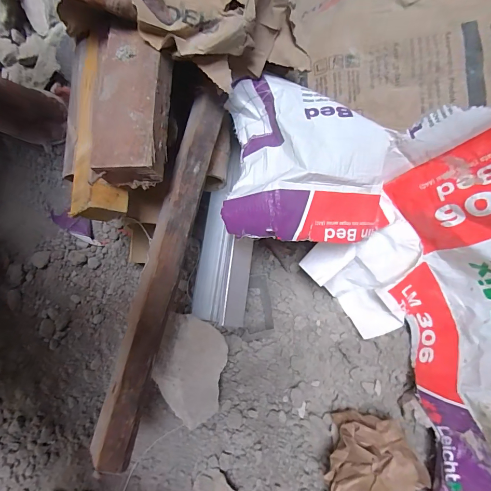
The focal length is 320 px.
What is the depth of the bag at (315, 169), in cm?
34.6
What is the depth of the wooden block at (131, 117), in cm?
30.6
